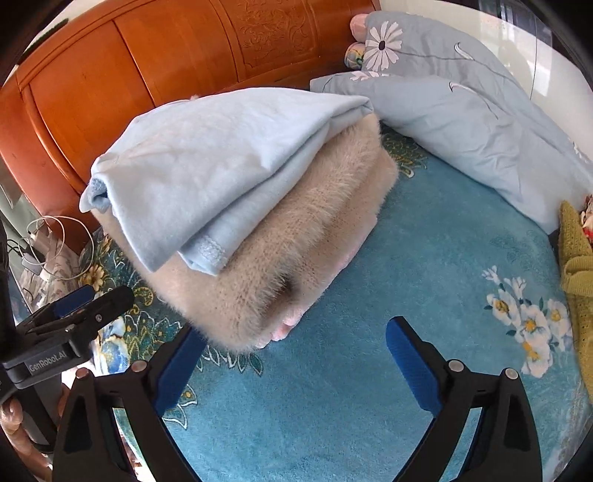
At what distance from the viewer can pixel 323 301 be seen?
24.0 centimetres

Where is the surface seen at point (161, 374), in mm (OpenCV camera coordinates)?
(-46, 41, 60)

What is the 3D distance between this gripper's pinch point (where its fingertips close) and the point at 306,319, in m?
0.107

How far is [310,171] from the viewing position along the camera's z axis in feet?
0.384

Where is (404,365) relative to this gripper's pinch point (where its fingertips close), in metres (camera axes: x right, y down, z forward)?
(0.046, 0.011, -0.047)

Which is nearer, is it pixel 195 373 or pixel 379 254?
pixel 195 373

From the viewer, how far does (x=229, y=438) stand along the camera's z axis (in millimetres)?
165

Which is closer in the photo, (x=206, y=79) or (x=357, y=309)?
(x=357, y=309)

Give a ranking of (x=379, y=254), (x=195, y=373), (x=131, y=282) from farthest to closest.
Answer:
(x=131, y=282)
(x=379, y=254)
(x=195, y=373)

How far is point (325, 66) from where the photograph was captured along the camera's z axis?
26.85 inches

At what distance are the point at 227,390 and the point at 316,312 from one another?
12.6cm

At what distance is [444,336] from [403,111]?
1.320 ft

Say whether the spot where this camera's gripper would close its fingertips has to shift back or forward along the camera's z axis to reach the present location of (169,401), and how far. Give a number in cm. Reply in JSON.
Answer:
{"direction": "back", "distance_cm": 7.1}

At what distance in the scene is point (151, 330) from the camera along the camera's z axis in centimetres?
24.7

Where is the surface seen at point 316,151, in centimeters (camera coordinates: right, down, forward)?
(1.1, -5.5, 11.2)

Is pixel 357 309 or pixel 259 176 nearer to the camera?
pixel 259 176

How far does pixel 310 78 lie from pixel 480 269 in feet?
2.818

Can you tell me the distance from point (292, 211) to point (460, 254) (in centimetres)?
25.2

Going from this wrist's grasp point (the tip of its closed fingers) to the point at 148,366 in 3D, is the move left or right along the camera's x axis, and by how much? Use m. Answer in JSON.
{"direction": "left", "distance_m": 0.054}

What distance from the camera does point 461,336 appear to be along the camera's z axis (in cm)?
18.6

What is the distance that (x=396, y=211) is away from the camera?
0.293m

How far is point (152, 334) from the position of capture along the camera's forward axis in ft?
0.798

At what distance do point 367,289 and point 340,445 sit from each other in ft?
0.546

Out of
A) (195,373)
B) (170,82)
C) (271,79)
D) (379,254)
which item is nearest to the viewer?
(195,373)

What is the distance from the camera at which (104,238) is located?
0.376m

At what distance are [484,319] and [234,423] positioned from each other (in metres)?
0.294

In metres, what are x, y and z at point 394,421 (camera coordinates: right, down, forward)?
(0.091, 0.154, 0.156)
